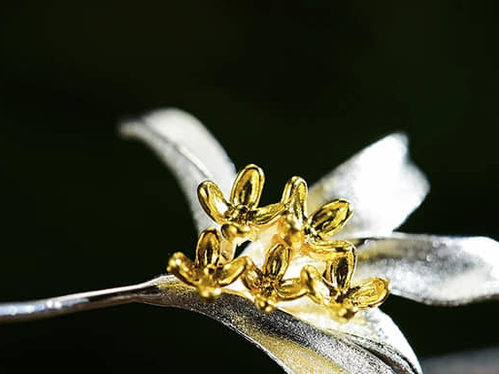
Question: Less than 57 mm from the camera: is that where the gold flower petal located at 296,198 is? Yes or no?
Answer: No.

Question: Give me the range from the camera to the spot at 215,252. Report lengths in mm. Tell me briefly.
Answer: It's roughly 95 mm from the lens.

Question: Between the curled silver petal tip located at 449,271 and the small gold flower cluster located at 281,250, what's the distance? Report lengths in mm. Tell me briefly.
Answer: 16 mm or so.

